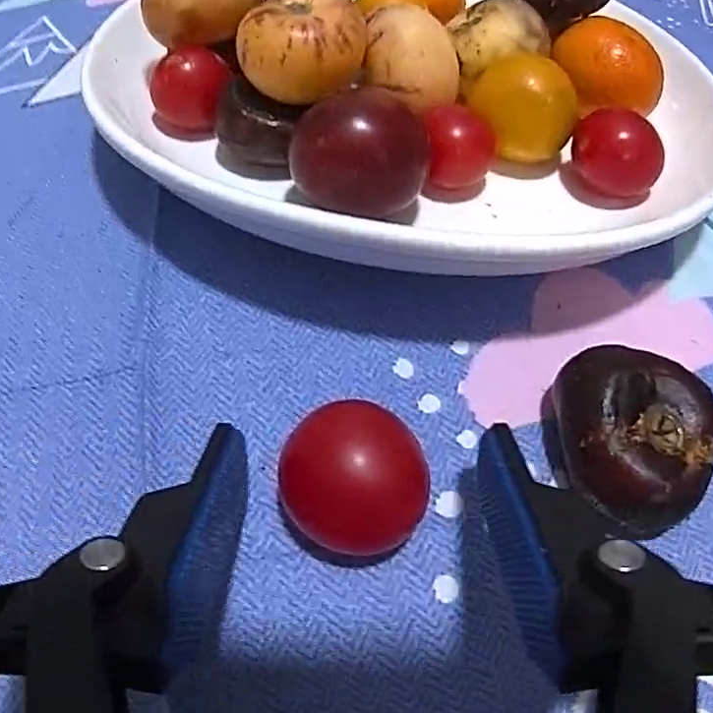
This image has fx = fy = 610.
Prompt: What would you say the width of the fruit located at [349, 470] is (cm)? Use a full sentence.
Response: A grasp on the fruit located at [349, 470] requires a jaw opening of about 2.9 centimeters.

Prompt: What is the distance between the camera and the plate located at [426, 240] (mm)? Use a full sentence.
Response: Seen from the camera, the plate located at [426, 240] lies at a depth of 131 millimeters.

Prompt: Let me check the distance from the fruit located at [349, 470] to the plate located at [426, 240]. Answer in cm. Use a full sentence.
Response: As the crow flies, the fruit located at [349, 470] to the plate located at [426, 240] is 5.2 centimeters.

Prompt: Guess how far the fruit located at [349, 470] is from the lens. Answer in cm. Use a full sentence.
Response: The distance from the camera to the fruit located at [349, 470] is 10.9 centimeters.

